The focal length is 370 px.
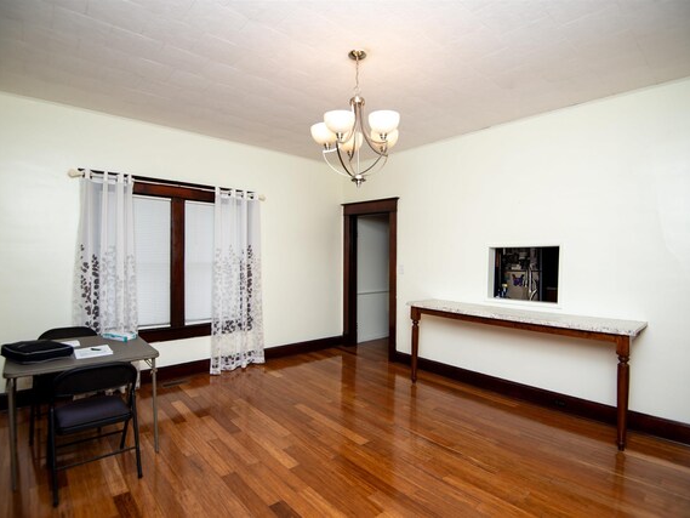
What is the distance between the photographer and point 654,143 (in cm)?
296

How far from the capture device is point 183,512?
6.69ft

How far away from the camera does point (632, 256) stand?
3060mm

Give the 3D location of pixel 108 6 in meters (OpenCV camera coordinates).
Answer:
(-1.34, -1.43, 2.07)

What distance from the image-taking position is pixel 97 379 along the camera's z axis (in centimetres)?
222

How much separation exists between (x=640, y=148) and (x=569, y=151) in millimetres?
534

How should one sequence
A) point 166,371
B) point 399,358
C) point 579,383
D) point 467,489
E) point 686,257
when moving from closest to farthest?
1. point 467,489
2. point 686,257
3. point 579,383
4. point 166,371
5. point 399,358

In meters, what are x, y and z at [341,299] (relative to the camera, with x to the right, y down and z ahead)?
(-0.06, 0.64, 5.83)

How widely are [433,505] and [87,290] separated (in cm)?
350

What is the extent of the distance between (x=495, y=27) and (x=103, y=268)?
12.7 ft

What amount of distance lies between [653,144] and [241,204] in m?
4.17

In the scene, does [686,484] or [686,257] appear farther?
[686,257]

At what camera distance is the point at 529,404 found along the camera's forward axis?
11.7ft

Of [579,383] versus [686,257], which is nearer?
[686,257]

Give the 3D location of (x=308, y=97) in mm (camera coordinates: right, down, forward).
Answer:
(-320, -1417, 3214)

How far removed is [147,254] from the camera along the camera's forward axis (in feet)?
13.2

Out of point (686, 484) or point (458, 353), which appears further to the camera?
point (458, 353)

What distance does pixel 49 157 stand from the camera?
3.41 m

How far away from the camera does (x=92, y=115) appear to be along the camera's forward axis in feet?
11.9

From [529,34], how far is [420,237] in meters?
2.65

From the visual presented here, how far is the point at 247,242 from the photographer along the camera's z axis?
4.71 m

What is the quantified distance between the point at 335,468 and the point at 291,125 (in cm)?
325

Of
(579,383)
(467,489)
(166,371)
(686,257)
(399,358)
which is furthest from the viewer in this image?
(399,358)
